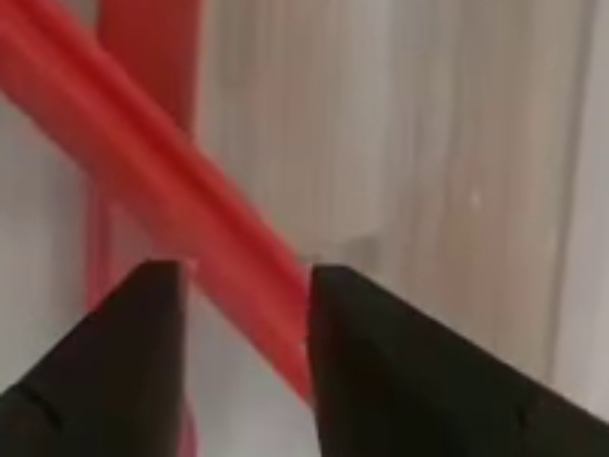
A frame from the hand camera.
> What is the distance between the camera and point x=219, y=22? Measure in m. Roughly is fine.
Around 0.13 m.
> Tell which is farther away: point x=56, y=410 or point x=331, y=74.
Point x=331, y=74 is further away.
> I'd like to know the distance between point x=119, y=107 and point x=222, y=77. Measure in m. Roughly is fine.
About 0.03 m, straight-line.
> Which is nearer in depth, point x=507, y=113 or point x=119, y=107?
Going with point x=119, y=107.
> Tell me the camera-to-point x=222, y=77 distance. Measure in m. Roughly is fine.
Its depth is about 0.14 m.
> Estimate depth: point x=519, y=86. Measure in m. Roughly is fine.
0.16 m from the camera.
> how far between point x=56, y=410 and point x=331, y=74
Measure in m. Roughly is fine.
That's roughly 0.08 m.
